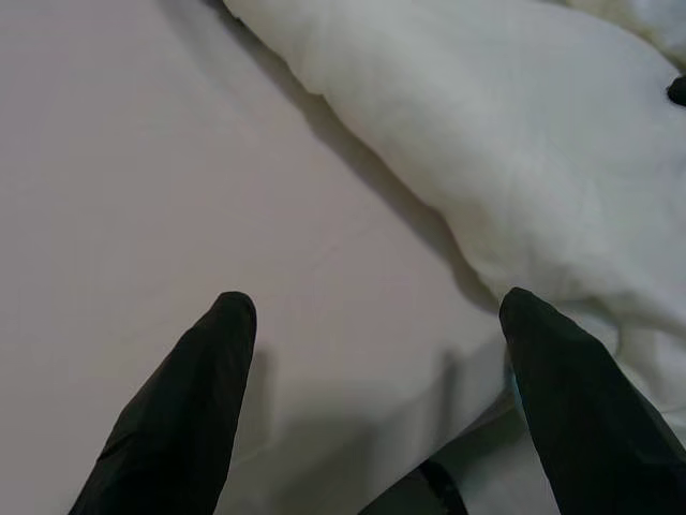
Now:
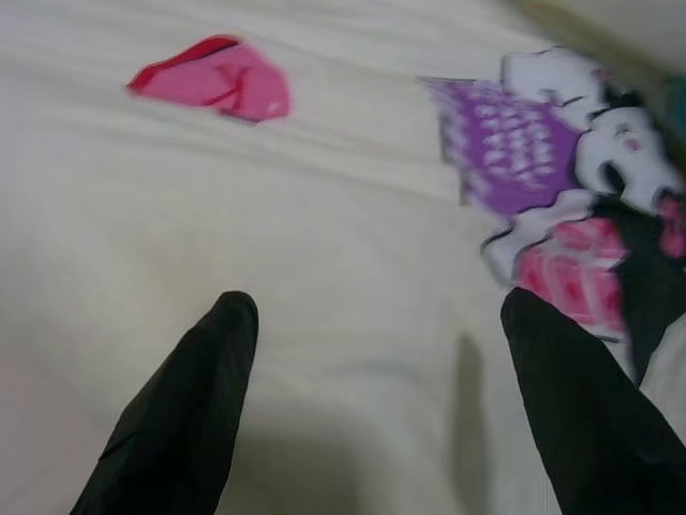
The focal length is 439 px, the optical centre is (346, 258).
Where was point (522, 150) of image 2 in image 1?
out of view
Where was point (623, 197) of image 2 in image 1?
out of view
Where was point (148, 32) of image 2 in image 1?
out of view
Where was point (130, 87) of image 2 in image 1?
out of view
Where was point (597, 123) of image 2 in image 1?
out of view
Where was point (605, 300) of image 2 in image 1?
out of view
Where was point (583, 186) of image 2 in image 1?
out of view
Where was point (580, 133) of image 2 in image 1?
out of view
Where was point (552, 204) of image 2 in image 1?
out of view
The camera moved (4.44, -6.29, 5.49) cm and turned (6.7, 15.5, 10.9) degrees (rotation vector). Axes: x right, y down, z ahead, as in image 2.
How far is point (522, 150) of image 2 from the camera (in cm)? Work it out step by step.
Match in image 1: out of view, so can't triangulate
Depth by eye ≈ 22.0 cm
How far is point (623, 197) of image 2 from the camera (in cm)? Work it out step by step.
Match in image 1: out of view, so can't triangulate
Depth by eye ≈ 22.9 cm
